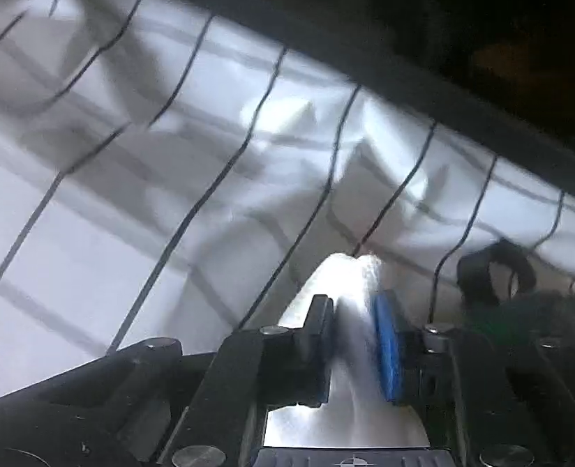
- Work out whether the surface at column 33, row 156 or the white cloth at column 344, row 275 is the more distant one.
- The surface at column 33, row 156.
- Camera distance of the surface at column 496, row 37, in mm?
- 166 mm.
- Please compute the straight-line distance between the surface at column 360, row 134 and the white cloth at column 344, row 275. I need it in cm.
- 13.2 cm.
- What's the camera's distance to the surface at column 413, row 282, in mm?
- 255 mm.
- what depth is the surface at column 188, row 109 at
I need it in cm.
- 26.1 cm.
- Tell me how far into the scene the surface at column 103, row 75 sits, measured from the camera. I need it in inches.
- 9.4 in.
